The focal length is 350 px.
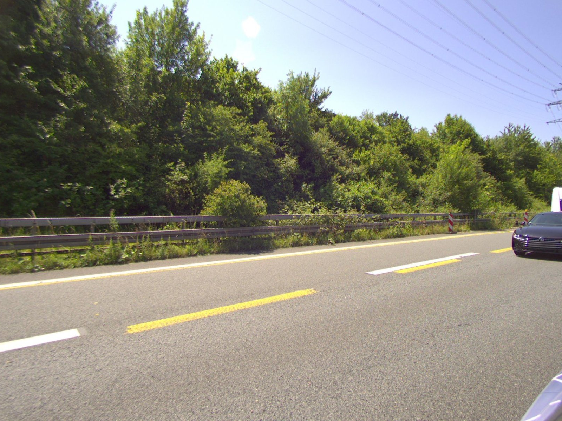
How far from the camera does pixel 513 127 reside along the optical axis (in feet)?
196

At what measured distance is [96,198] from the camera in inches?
565

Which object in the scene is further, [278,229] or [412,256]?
[278,229]

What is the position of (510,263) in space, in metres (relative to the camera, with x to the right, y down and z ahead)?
(6.17, 1.37, 9.33)

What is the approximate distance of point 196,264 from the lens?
29.4 ft

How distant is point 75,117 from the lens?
49.2 feet

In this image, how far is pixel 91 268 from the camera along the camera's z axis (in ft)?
28.4

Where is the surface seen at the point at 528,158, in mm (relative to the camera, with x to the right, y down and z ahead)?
(40144, -8132, 56175)

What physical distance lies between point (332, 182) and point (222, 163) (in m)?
6.78

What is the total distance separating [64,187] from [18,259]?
4180 millimetres

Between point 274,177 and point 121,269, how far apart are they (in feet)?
36.6

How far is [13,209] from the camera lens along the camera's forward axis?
1120cm

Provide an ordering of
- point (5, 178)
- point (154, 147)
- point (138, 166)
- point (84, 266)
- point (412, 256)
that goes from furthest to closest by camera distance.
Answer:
point (154, 147)
point (138, 166)
point (5, 178)
point (412, 256)
point (84, 266)

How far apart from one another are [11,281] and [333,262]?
282 inches

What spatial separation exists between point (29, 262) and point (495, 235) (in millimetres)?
19861

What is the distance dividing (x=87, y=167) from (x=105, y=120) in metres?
2.13

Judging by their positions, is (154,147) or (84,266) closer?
(84,266)

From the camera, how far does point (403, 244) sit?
14086mm

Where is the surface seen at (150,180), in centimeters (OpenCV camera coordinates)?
(-568, -126, 1523)

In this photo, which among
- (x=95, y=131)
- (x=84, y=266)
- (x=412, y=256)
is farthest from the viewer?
(x=95, y=131)

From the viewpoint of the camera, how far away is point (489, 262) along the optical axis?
9444mm

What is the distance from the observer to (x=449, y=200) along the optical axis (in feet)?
88.8

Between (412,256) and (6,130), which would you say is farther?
(6,130)
